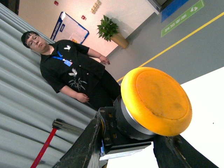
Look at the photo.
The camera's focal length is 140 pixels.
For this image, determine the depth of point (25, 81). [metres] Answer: 1.47 m
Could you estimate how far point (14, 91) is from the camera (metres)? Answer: 1.39 m
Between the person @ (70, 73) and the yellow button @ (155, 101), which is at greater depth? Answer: the person
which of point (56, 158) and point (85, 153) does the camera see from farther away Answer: point (56, 158)
